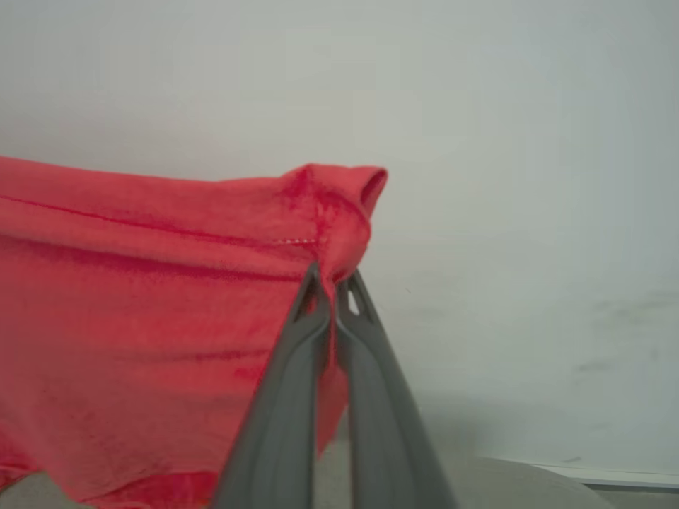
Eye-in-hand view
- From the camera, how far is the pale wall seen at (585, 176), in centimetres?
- Roughly 26.3 centimetres from the viewpoint.
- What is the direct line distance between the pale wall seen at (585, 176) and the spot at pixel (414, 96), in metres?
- About 0.150 metres.
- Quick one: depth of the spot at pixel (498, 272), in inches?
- Roughly 12.6 inches.
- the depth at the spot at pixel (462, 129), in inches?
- Close to 9.5 inches.
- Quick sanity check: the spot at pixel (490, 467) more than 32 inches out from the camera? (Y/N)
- N
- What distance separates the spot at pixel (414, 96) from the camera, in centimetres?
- It's roughly 22.9 centimetres from the lens.
